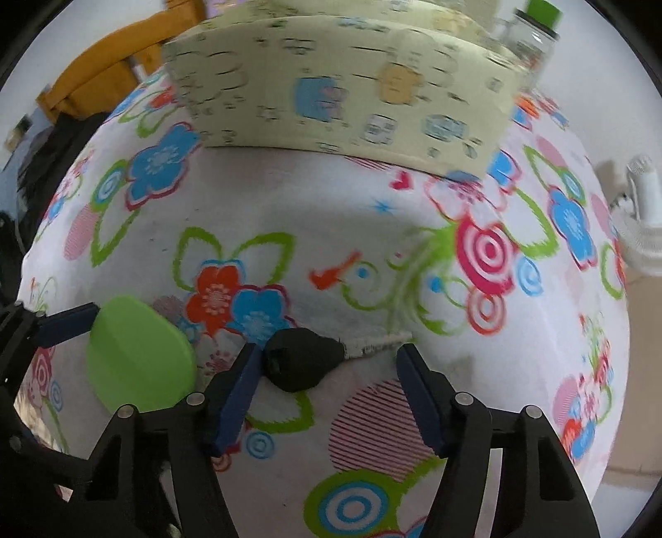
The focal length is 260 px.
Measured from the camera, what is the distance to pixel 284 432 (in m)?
0.110

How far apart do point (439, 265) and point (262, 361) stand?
108mm

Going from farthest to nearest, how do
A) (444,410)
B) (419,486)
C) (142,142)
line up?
1. (142,142)
2. (419,486)
3. (444,410)

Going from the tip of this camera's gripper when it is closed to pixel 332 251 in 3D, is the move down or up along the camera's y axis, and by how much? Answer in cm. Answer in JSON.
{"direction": "up", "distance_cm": 5.4}

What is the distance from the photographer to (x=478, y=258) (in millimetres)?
136

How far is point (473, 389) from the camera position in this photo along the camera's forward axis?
115 mm

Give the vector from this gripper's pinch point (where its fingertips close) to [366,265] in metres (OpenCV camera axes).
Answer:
(0.019, -0.046, 0.005)

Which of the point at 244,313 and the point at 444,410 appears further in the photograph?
the point at 244,313

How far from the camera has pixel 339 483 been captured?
0.102 m

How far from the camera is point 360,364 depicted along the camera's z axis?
4.73 inches

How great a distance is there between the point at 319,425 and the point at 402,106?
166 mm

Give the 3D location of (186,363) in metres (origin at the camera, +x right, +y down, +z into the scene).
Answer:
(-0.069, 0.039, 0.105)

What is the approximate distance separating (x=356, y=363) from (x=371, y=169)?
4.68 inches

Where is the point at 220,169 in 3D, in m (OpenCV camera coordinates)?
(-0.076, -0.080, 0.155)

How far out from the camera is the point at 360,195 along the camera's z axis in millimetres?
147

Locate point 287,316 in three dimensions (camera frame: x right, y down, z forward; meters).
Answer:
(-0.021, 0.017, 0.127)

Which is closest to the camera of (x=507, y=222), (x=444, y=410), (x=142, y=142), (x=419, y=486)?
(x=444, y=410)

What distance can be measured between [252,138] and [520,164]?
225 millimetres

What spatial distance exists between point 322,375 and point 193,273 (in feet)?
0.303

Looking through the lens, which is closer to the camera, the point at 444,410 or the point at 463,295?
the point at 444,410

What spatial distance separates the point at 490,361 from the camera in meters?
0.119

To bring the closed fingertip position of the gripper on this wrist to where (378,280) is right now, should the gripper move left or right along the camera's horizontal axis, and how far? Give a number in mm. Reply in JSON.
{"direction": "right", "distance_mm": 25}

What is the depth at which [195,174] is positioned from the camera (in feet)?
0.508

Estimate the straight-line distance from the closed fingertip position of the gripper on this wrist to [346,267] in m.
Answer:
0.046

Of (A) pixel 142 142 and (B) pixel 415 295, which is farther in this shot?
(A) pixel 142 142

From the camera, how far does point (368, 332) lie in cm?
12.5

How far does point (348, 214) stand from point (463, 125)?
0.085m
